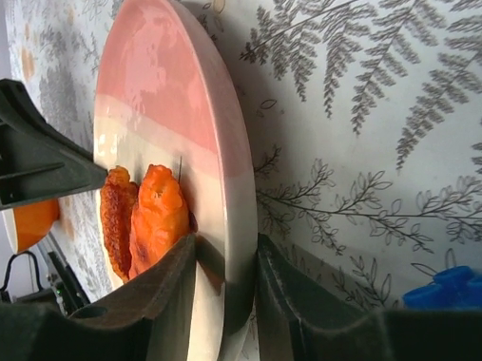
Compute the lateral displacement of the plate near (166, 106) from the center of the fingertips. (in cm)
left 2.9 cm

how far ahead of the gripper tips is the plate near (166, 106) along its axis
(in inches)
2.8 in

